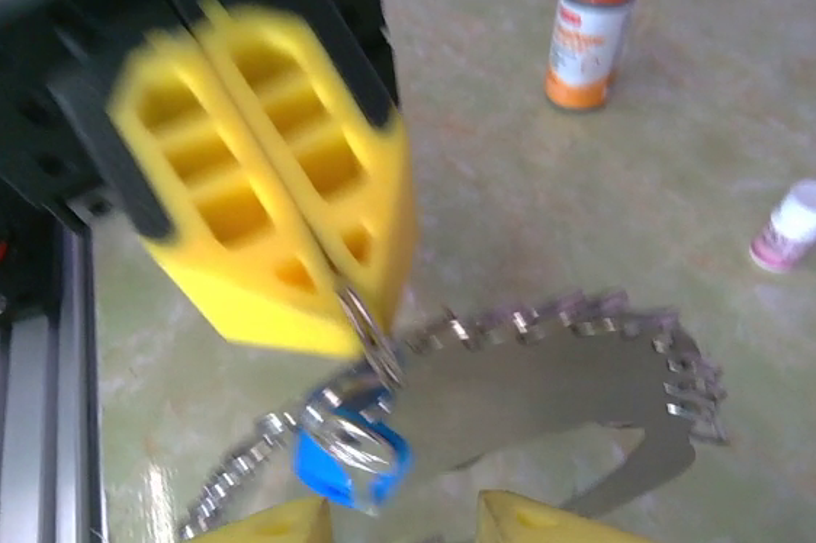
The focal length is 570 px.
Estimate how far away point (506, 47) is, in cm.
51.5
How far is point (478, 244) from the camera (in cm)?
37.7
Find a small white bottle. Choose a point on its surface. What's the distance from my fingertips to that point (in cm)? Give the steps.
Where the fingertips would meet: pixel (403, 521), depth ≈ 9.3 cm
Small white bottle: pixel (810, 205), depth ≈ 31.6 cm
Forward = object depth − fingertip depth = 31.6 − 9.3 = 22.3 cm
Right of the fingertips ≈ 23.4 cm
Down from the fingertips ≈ -9.0 cm
Total distance = √(forward² + right² + down²) = √(22.3² + 23.4² + (-9.0)²) = 33.6 cm
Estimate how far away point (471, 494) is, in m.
0.282
